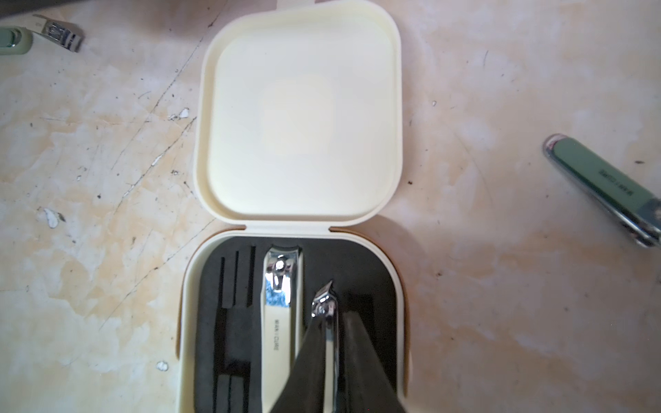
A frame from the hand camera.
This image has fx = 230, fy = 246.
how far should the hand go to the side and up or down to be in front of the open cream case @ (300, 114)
Left by 1.9 cm and up by 7.1 cm

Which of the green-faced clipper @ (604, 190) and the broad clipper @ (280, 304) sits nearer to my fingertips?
The broad clipper

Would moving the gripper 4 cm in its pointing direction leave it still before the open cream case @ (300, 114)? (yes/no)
Yes

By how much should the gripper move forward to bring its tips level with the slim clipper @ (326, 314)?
Approx. 1.3 cm

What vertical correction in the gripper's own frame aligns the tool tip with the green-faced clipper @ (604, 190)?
Up by 4.8 cm

